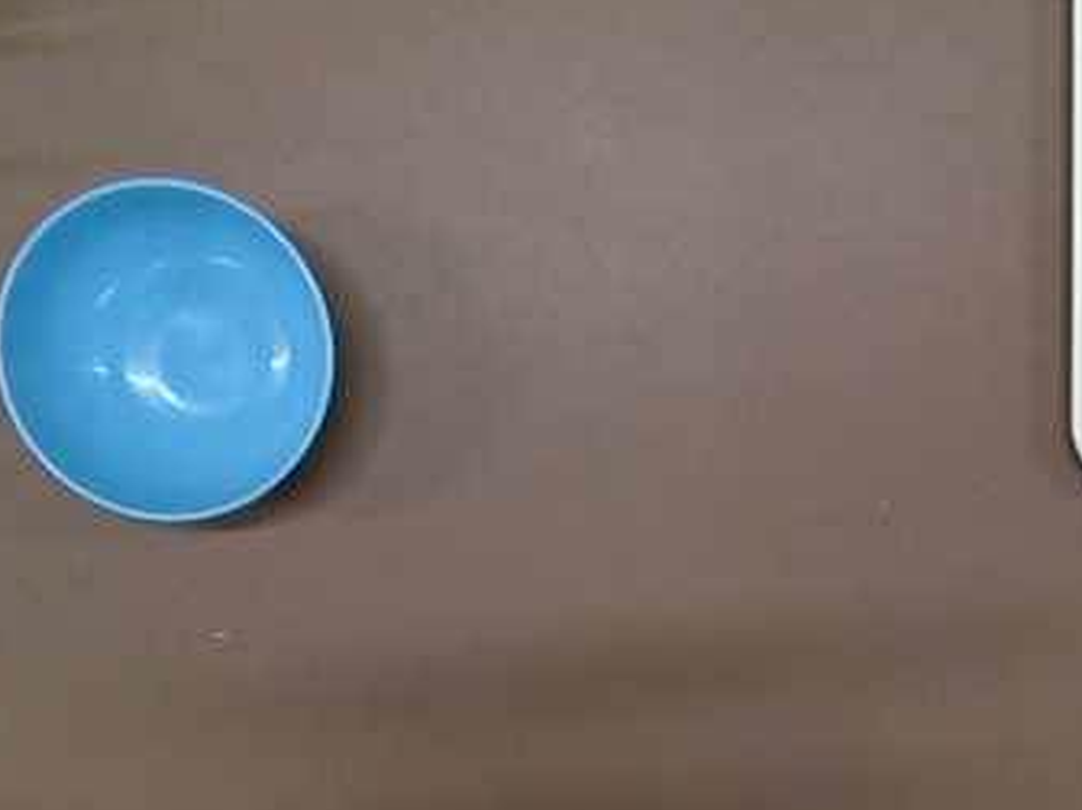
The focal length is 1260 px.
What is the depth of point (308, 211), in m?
0.54
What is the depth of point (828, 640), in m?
0.56
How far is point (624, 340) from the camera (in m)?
0.55
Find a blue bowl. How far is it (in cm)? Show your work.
Pixel: (166, 343)
Opposite edges: (86, 194), (242, 506)
Size in the image = sqrt((242 - 86)^2 + (506 - 194)^2) = 349 px
Physical size ≈ 13.4 cm
Distance from the camera = focal length * physical size / size in the image = 1260 * 13.4 / 349 = 48.4 cm
